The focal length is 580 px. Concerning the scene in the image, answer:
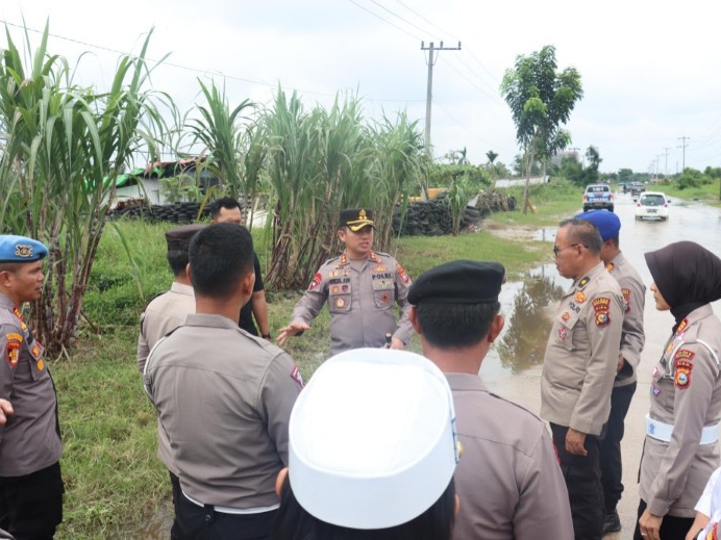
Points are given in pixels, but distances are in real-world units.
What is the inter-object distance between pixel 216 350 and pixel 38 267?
1.27 meters

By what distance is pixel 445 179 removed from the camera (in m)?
17.2

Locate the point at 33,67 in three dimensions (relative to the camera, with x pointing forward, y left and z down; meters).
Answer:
(3.51, 2.00, -1.24)

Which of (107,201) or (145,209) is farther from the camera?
(145,209)

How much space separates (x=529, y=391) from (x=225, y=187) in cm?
316

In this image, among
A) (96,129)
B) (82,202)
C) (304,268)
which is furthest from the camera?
(304,268)

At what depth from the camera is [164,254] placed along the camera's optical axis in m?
8.23

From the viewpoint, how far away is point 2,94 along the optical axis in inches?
134

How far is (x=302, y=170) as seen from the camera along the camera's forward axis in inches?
236

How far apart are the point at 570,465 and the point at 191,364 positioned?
1.77 metres

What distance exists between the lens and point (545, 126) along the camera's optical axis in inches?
975

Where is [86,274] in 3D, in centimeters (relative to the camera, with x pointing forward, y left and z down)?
(428, 204, 3)

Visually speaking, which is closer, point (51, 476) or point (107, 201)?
point (51, 476)

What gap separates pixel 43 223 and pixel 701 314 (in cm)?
375

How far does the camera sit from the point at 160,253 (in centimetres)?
822

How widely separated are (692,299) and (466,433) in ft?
4.53

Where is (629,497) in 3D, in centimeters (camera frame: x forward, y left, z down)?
(329, -152, 128)

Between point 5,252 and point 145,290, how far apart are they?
3.98 metres

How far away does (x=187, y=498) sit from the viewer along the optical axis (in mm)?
1780

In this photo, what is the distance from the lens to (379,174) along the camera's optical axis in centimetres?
686

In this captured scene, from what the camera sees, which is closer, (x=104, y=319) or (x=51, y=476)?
(x=51, y=476)

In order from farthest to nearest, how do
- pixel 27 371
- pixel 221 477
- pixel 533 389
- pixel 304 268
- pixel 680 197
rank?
pixel 680 197, pixel 304 268, pixel 533 389, pixel 27 371, pixel 221 477

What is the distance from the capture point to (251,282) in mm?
1852
